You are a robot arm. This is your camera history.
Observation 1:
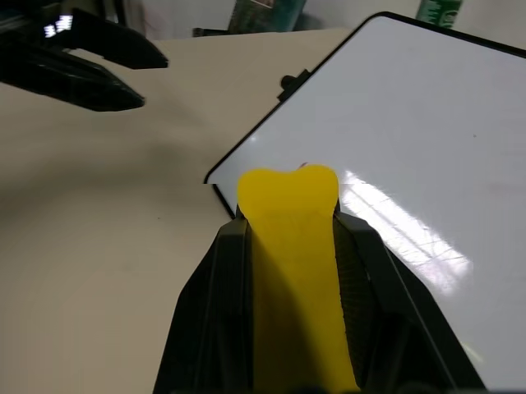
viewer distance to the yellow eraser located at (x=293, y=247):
3.6 in
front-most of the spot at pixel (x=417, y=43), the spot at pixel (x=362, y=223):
the spot at pixel (x=362, y=223)
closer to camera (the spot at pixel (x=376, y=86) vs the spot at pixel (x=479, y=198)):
the spot at pixel (x=479, y=198)
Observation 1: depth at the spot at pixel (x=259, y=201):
3.9 in
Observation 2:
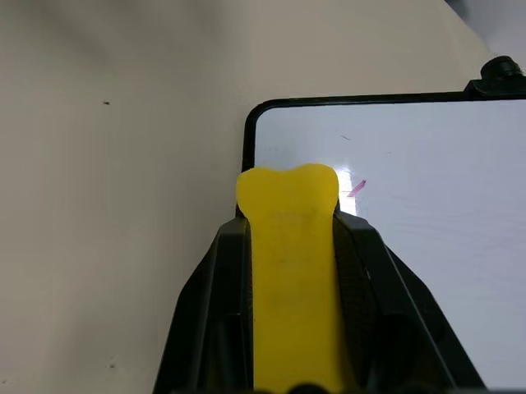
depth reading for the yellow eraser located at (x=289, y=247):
3.5 in
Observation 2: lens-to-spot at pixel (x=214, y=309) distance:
2.4 in
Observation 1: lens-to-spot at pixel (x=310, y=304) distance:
3.3 in
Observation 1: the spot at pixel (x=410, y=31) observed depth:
9.1 in
